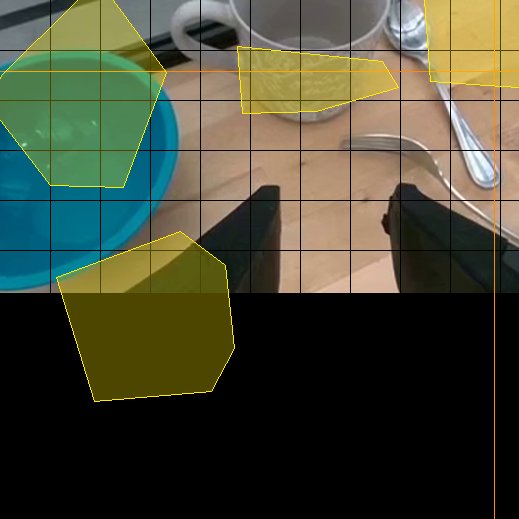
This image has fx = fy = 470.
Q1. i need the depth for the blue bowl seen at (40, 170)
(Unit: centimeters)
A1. 32.7

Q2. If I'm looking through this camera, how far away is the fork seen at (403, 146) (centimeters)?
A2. 33.6

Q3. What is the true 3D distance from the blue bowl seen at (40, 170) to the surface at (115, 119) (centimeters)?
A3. 6.2

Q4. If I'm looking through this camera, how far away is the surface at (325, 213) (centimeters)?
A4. 31.8

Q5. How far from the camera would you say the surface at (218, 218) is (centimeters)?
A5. 32.1

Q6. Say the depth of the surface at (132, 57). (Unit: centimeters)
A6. 37.3

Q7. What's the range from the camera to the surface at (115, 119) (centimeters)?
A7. 32.2

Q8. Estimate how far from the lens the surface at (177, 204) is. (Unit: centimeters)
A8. 32.8

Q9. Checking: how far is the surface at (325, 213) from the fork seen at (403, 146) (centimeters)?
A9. 7.8

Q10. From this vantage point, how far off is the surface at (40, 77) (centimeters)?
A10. 31.2

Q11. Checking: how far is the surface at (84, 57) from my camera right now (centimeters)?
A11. 30.9

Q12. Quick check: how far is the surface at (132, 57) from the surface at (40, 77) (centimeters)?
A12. 7.9

